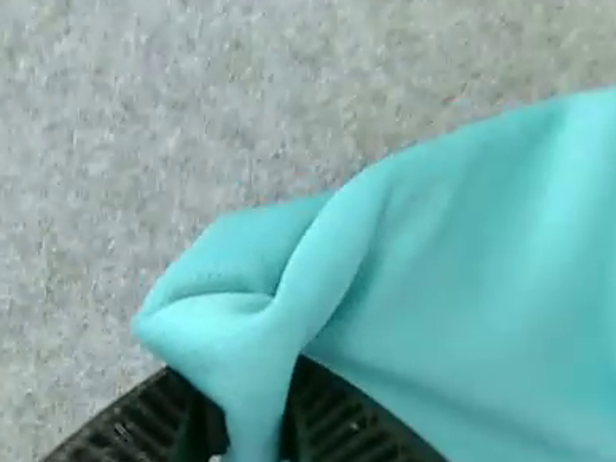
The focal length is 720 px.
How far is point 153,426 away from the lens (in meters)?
0.11

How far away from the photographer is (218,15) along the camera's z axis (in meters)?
0.22

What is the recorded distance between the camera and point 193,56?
219 millimetres

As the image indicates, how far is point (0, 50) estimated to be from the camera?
203 millimetres

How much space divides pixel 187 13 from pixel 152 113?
0.109 ft

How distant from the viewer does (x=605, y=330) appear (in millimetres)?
167

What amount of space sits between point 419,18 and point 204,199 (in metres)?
0.09

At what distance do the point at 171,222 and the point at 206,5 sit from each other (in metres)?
0.07

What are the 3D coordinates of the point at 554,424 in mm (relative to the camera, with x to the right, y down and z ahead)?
(55, 43, 165)

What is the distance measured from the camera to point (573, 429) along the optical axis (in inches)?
6.55

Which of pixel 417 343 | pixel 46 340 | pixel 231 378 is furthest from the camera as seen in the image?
pixel 46 340

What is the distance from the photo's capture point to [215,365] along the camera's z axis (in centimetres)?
12.1

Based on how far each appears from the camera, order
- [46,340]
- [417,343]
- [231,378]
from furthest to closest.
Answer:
1. [46,340]
2. [417,343]
3. [231,378]

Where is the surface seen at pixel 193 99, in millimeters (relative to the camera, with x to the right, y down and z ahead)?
(-35, -40, 218)

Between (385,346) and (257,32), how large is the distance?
0.11m

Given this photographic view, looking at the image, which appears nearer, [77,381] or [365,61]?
[77,381]

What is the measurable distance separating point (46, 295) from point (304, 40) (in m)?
0.11

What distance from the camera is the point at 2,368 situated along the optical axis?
0.20 metres

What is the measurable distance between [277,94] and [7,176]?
0.275ft

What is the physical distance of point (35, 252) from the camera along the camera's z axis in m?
0.20

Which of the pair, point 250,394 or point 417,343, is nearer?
point 250,394

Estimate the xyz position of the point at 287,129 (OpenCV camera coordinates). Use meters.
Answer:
(-0.006, -0.032, 0.225)

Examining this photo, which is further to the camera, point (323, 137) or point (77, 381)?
point (323, 137)
